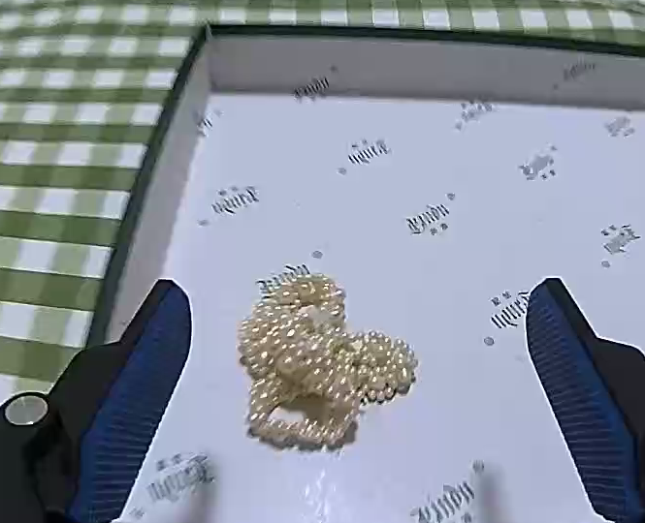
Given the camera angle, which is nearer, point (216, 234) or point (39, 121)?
point (216, 234)

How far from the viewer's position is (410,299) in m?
0.200

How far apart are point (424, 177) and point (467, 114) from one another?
49 millimetres

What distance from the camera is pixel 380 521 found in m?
0.153

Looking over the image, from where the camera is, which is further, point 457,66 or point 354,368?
point 457,66

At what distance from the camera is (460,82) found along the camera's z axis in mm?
263

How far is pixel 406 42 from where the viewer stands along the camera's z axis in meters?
0.251

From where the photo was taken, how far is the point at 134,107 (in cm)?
26.5

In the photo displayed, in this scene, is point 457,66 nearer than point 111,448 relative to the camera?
No

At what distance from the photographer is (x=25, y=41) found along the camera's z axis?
0.300m

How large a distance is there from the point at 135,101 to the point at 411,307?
165 mm

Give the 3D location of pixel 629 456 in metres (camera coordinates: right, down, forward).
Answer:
(0.040, 0.028, 0.071)

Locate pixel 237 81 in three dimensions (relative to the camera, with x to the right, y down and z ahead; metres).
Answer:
(-0.040, -0.082, 0.266)

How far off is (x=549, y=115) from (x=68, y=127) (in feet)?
0.744

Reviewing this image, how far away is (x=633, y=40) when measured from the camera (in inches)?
11.84

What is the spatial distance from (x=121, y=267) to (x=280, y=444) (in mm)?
68

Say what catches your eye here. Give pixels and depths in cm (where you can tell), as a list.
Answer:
- pearl necklace [320,362]
- shallow white box [497,68]: 25.8 cm

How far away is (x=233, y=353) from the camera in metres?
0.186
